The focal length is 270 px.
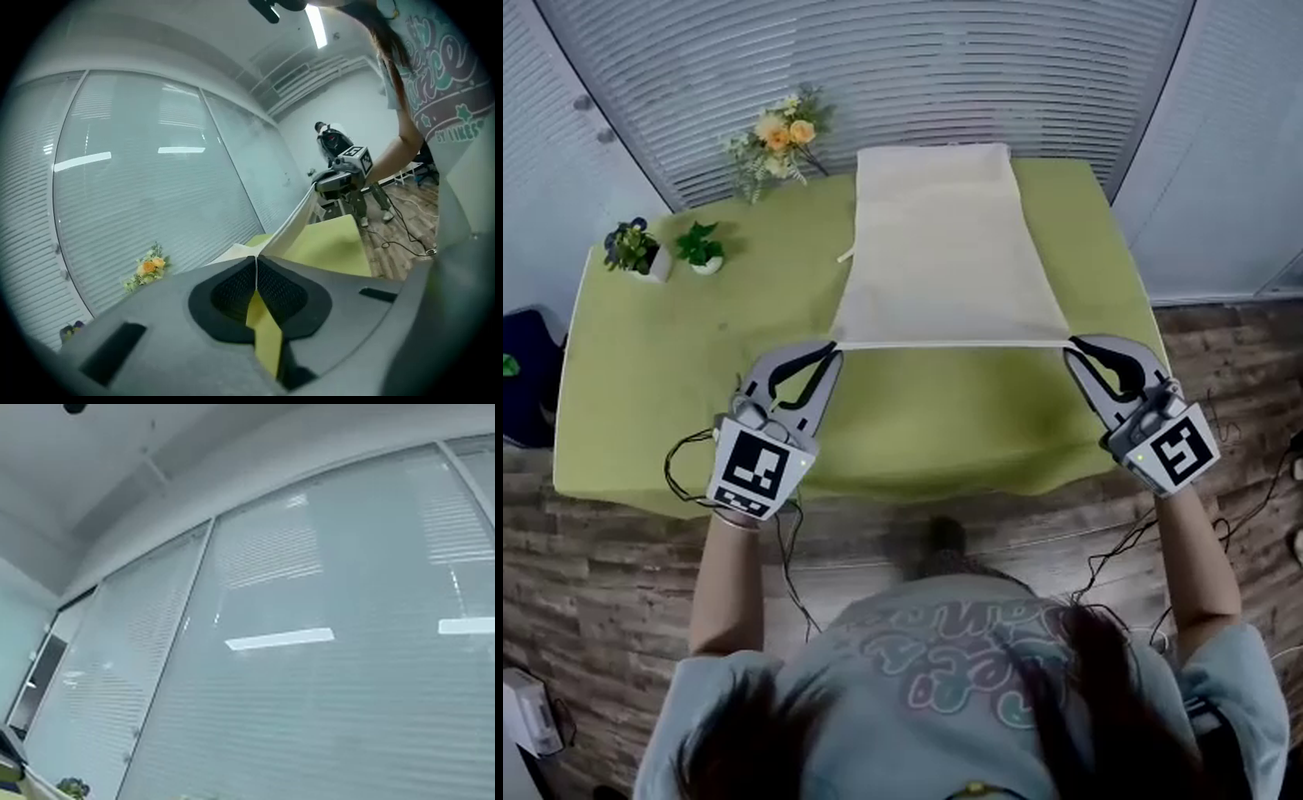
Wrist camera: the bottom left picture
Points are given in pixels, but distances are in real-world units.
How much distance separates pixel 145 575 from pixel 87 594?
35.92 inches

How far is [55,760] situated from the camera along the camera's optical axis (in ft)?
2.976

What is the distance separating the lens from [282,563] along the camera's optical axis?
1.051 m

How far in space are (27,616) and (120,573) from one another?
1229 mm

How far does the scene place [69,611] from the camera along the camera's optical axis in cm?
233.6

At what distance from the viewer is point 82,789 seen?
535mm

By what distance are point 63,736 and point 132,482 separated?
240.0 centimetres

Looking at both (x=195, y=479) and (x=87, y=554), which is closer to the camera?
(x=195, y=479)

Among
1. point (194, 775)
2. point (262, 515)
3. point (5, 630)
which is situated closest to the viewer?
point (194, 775)

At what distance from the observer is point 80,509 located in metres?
2.735

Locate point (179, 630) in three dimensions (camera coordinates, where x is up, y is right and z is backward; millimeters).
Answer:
(-109, -265, -1092)

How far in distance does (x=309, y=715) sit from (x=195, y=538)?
3.838 ft

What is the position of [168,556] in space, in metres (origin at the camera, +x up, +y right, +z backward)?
(0.275, -0.434, -1.602)

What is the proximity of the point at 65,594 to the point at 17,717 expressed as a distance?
1387mm

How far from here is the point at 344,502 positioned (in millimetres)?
1111

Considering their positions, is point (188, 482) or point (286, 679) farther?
point (188, 482)

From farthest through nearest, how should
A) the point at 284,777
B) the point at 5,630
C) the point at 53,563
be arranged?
the point at 53,563 > the point at 5,630 > the point at 284,777

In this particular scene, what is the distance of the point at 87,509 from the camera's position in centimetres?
273.0

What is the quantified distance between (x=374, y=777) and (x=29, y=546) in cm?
328.2

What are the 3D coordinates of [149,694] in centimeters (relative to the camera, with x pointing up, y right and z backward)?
(-33.1, -35.0, -92.5)

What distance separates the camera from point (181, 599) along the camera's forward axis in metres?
1.232

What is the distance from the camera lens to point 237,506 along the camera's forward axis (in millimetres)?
1502

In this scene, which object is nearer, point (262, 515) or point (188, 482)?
point (262, 515)
